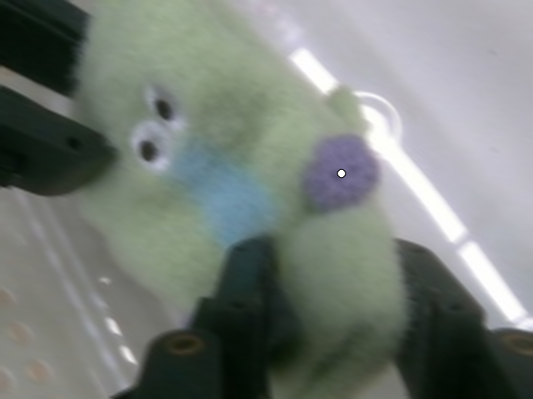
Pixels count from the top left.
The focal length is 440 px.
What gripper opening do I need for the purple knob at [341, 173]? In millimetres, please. It measures about 17 mm.
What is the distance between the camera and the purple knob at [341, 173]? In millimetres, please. That's 95 mm.
